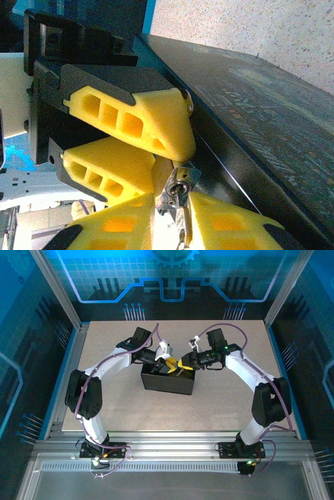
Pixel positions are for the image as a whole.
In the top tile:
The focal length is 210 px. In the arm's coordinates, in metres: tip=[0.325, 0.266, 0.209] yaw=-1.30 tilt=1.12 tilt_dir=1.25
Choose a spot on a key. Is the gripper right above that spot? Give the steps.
Key: pixel (182, 221)
Going straight down, the gripper lands at: (179, 201)
Gap right in the picture: about 0.005 m
Gap up in the picture: about -0.007 m
Picture right, in the arm's axes = (cos(yaw), sin(yaw)) = (cos(-1.30), sin(-1.30)) = (0.267, -0.964)
Picture up, in the arm's axes = (-sin(yaw), cos(yaw)) = (0.964, 0.267)
Move = gap right * picture right + gap up * picture up = 0.005 * (0.267, -0.964) + (-0.007) * (0.964, 0.267) = (-0.005, -0.007) m
New position = tip + move = (0.325, 0.266) + (-0.005, -0.007) = (0.320, 0.259) m
Length of the move = sqrt((-0.005)^2 + (-0.007)^2) = 0.009 m
Lined up (within 0.02 m)? 0.009 < 0.02, so yes
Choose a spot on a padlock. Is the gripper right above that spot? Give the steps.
Padlock: pixel (180, 189)
Going straight down, the gripper lands at: (179, 201)
Gap right in the picture: about -0.002 m
Gap up in the picture: about 0.006 m
Picture right, in the arm's axes = (cos(yaw), sin(yaw)) = (cos(-1.30), sin(-1.30)) = (0.267, -0.964)
Picture up, in the arm's axes = (-sin(yaw), cos(yaw)) = (0.964, 0.267)
Move = gap right * picture right + gap up * picture up = -0.002 * (0.267, -0.964) + 0.006 * (0.964, 0.267) = (0.005, 0.004) m
New position = tip + move = (0.325, 0.266) + (0.005, 0.004) = (0.330, 0.270) m
Length of the move = sqrt(0.005^2 + 0.004^2) = 0.006 m
Lined up (within 0.02 m)? 0.006 < 0.02, so yes
